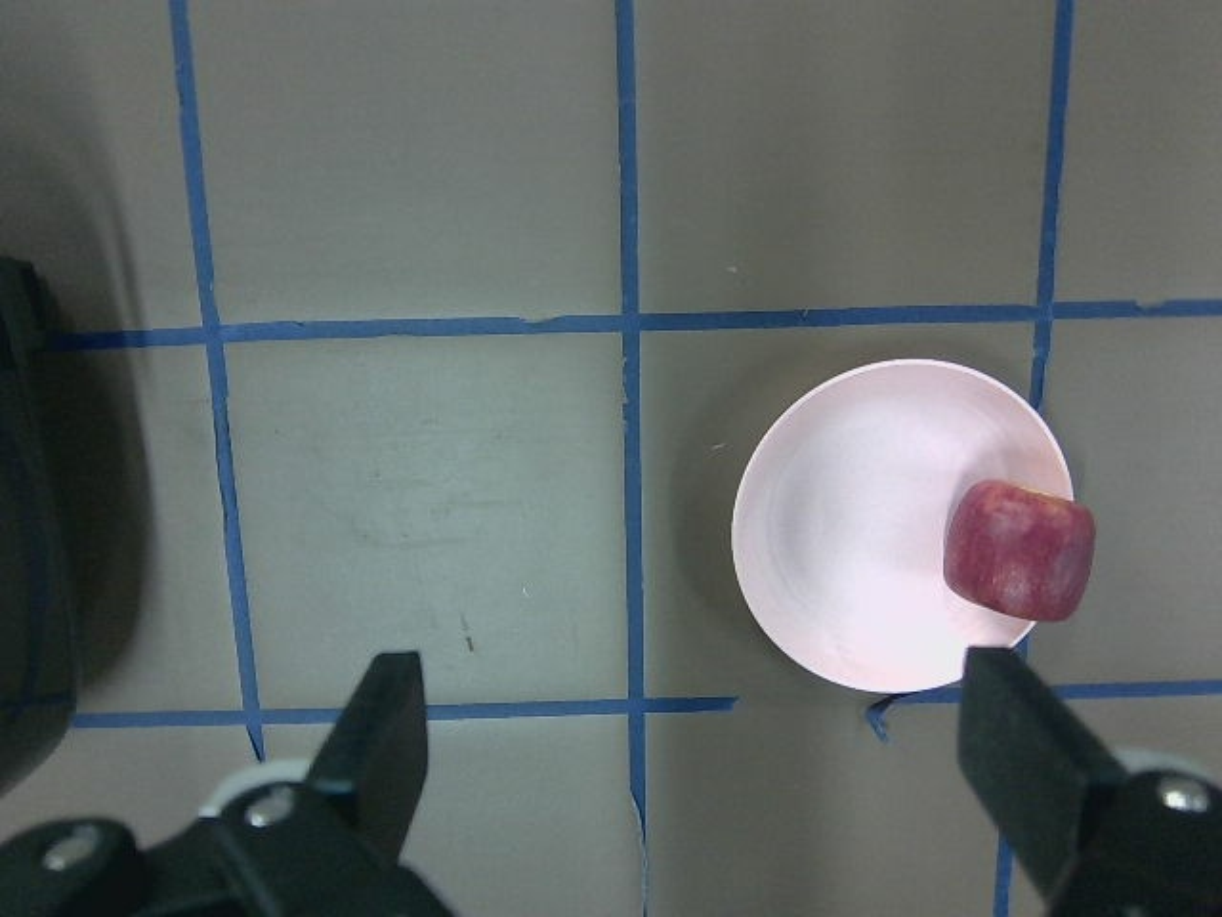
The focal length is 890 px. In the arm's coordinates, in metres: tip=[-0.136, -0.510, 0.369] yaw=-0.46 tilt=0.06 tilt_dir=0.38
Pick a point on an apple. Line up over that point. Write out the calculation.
Apple: pixel (1020, 543)
Where the gripper would land: (637, 418)
Error right in the picture ≈ 0.199 m
Error up in the picture ≈ -0.062 m
Picture right, in the arm's axes = (cos(yaw), sin(yaw)) = (cos(-0.46), sin(-0.46)) = (0.896, -0.444)
Picture up, in the arm's axes = (-sin(yaw), cos(yaw)) = (0.444, 0.896)
Move = error right × picture right + error up × picture up = 0.199 × (0.896, -0.444) + (-0.062) × (0.444, 0.896) = (0.151, -0.144) m
Target = tip + move = (-0.136, -0.510) + (0.151, -0.144) = (0.015, -0.654) m
Length of the move = √(0.151² + (-0.144)²) = 0.209 m
Lined up before moving (within 0.02 m)? 0.209 ≥ 0.02, so no
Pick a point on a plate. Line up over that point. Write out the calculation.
Plate: pixel (854, 482)
Where the gripper would land: (637, 418)
Error right in the picture ≈ 0.130 m
Error up in the picture ≈ -0.041 m
Picture right, in the arm's axes = (cos(yaw), sin(yaw)) = (cos(-0.46), sin(-0.46)) = (0.896, -0.444)
Picture up, in the arm's axes = (-sin(yaw), cos(yaw)) = (0.444, 0.896)
Move = error right × picture right + error up × picture up = 0.130 × (0.896, -0.444) + (-0.041) × (0.444, 0.896) = (0.098, -0.094) m
Target = tip + move = (-0.136, -0.510) + (0.098, -0.094) = (-0.038, -0.604) m
Length of the move = √(0.098² + (-0.094)²) = 0.136 m
Lined up before moving (within 0.02 m)? 0.136 ≥ 0.02, so no
